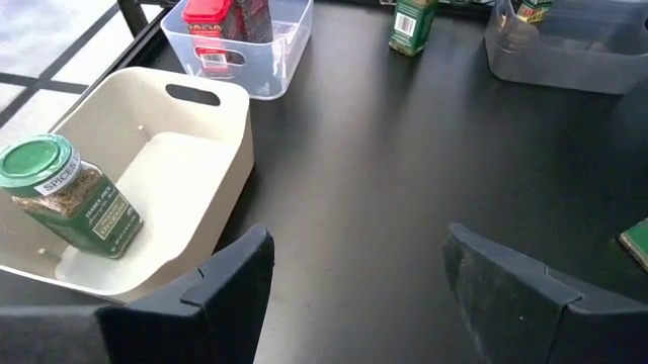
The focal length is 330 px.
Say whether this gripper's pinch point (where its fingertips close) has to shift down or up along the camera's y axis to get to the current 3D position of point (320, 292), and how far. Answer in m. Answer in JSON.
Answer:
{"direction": "down", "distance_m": 0.072}

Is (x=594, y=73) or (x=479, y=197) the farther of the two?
(x=594, y=73)

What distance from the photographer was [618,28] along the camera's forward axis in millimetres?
475

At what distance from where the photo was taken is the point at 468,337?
0.259 meters

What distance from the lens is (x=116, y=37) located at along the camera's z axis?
204.8 centimetres

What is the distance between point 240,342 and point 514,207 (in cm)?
33.1

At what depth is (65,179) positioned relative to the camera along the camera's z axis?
20.7 cm

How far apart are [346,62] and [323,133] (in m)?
0.146

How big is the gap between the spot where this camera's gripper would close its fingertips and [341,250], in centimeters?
19.5

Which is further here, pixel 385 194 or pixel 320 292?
pixel 385 194

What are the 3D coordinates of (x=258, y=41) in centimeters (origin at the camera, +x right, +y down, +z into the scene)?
(-10.1, -21.3, 48.4)

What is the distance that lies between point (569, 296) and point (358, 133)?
33.5 centimetres

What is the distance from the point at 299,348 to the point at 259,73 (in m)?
0.293

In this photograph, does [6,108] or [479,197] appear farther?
[6,108]

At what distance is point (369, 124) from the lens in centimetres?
39.5

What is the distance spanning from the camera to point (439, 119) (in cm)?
40.3

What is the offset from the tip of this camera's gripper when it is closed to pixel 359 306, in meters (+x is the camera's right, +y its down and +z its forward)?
(0.017, 0.082, 0.161)

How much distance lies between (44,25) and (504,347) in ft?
9.730

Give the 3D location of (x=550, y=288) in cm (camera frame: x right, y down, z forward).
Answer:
(4.4, 2.0, 6.3)

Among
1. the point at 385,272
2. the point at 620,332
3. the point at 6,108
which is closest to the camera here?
the point at 620,332

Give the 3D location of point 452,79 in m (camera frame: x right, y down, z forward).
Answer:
(0.173, -0.146, 0.449)

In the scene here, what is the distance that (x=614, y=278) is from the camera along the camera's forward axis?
289 mm

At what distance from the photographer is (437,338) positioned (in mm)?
258

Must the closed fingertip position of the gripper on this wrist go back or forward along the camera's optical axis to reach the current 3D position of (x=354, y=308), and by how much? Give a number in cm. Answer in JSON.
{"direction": "forward", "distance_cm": 16.0}

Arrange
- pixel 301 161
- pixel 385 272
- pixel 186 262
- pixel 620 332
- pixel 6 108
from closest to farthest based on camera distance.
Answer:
1. pixel 620 332
2. pixel 186 262
3. pixel 385 272
4. pixel 301 161
5. pixel 6 108

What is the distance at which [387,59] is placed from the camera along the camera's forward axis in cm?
47.3

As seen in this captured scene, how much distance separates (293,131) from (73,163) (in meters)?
0.220
